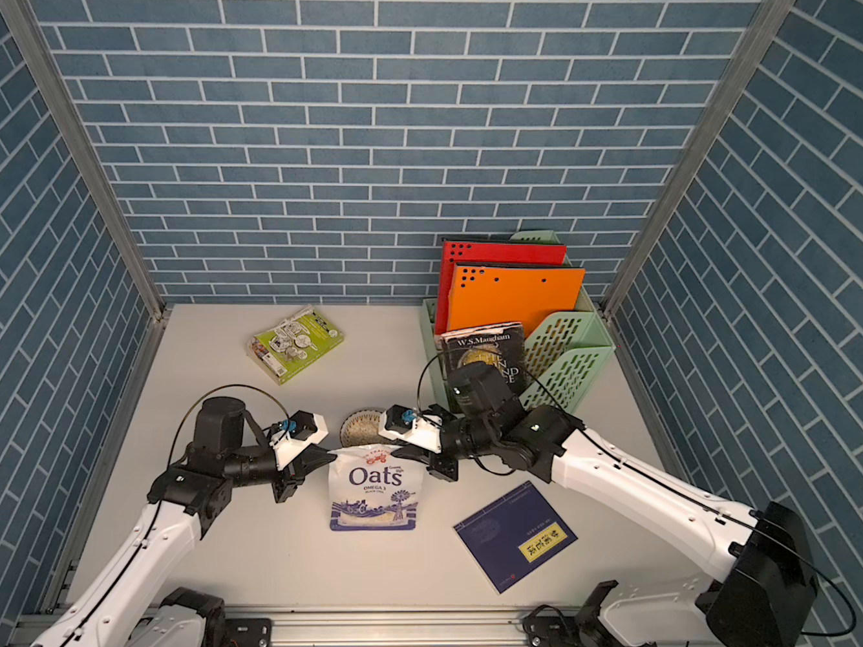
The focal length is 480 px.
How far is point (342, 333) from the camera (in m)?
1.166
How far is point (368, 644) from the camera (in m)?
0.768
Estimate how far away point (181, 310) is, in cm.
122.8
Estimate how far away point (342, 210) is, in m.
1.053
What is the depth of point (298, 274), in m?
1.194
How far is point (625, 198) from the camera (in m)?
1.035
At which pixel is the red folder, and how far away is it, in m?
(454, 253), 0.935 m
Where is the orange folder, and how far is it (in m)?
(479, 295), 0.904 m
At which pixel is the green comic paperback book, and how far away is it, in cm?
(283, 348), 110.7 cm
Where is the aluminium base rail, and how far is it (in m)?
(313, 646), 0.764 m
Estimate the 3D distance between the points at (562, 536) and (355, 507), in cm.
38.6
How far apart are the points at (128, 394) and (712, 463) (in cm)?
124.5
